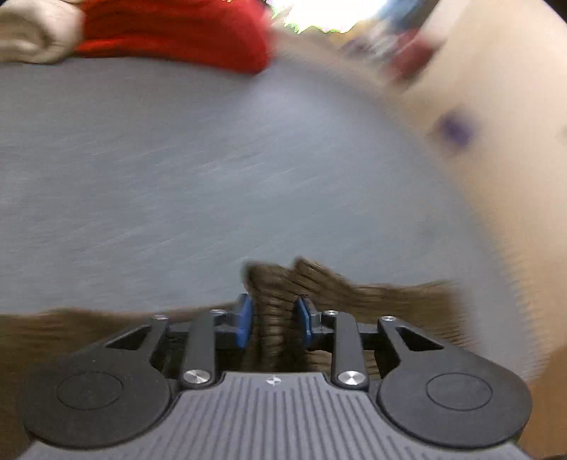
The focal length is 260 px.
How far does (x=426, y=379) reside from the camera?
0.174 feet

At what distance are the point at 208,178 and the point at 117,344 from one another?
0.285 meters

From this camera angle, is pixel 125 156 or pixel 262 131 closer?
pixel 125 156

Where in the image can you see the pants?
(273, 304)

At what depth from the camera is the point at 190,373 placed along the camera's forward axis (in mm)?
60

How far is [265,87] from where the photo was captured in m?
0.635

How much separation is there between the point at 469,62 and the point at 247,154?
167.9 cm

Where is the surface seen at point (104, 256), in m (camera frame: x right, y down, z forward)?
(-0.163, 0.018, 0.210)

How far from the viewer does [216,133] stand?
406mm

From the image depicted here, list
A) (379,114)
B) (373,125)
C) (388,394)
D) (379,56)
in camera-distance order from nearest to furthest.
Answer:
(388,394) → (373,125) → (379,114) → (379,56)

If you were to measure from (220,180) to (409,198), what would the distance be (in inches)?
16.43

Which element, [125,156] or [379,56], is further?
[379,56]

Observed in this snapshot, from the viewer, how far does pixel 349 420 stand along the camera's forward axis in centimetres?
4.4

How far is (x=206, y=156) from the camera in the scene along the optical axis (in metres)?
0.357

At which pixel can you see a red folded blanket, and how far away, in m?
(170, 32), 0.483 m

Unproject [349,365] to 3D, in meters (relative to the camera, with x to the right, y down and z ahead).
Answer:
(0.020, 0.035, 0.065)

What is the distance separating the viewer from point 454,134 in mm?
1075

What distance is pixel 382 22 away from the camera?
1198 millimetres

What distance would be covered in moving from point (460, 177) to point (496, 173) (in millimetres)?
411
